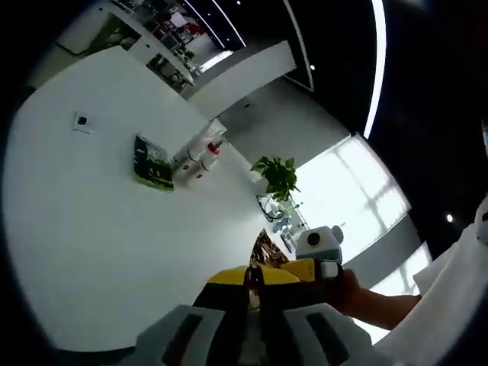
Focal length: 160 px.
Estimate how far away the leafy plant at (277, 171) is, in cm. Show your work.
Physical size: about 30.7 cm
Edge pixels: (268, 158), (290, 191)
Size in pixels = sqrt((290 - 268)^2 + (191 - 158)^2) = 40 px
Distance from the camera = focal length * physical size / size in pixels = 160 * 30.7 / 40 = 122.8 cm
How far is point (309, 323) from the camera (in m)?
0.05
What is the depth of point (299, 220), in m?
2.35
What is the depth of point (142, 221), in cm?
23.7
